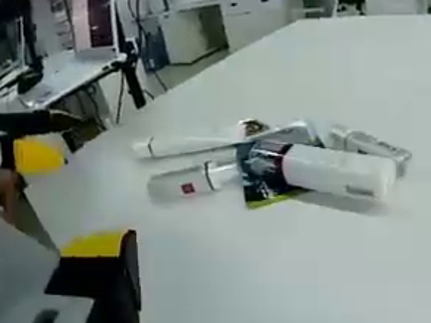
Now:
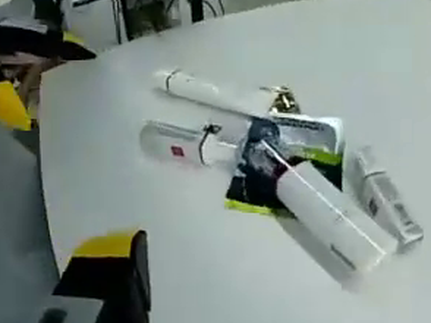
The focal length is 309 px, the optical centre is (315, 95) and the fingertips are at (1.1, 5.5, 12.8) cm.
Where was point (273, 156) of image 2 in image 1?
[267, 154]
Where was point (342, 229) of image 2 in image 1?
[350, 171]
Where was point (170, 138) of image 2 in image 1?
[178, 177]
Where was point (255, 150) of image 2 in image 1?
[251, 163]
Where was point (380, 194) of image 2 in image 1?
[362, 143]
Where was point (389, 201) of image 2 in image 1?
[371, 143]
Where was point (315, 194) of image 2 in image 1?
[315, 163]
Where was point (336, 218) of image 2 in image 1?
[339, 165]
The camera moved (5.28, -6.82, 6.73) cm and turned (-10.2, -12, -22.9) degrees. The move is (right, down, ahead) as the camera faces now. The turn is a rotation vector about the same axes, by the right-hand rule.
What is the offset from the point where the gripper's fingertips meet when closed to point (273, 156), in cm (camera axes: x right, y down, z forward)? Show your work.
Match in image 1: (267, 154)
Lens distortion: small
Corrected for the turn = (267, 154) rotated by (10.2, 12, 22.9) degrees = (323, 89)
Parallax in y = 89 - 156 = -67 px
Pixels from centre = 89 - 95 = -6 px
Depth = (focal length · move down - pixels from centre · move ahead) / parallax = (309 · (-6.82) - (-6) · 6.73) / (-67) = (-2107.38 - (-40.38)) / (-67) = -2067 / (-67) = 30.9 cm
Right of the camera = (x - centre x) · depth / focal length = (273 - 315) · 30.9 / 309 = -4.2 cm
Down from the camera = (y - centre y) · depth / focal length = (156 - 95) · 30.9 / 309 = 6.1 cm
Offset = (right, down, depth) - fingertips = (-4.2, 6.1, 30.9) - (1.1, 5.5, 12.8) = (-5.3, 0.6, 18.1) cm
Between the fingers? no
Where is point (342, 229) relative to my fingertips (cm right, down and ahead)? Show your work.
Match in image 1: (350, 171)
Lens distortion: too large to triangulate
Depth ≈ 24.0 cm
Right of the camera ≈ 2.3 cm
Down from the camera ≈ 11.2 cm
Offset = (right, down, depth) - fingertips = (2.3, 11.2, 24.0) - (1.1, 5.5, 12.8) = (1.2, 5.7, 11.2) cm
Between the fingers? no
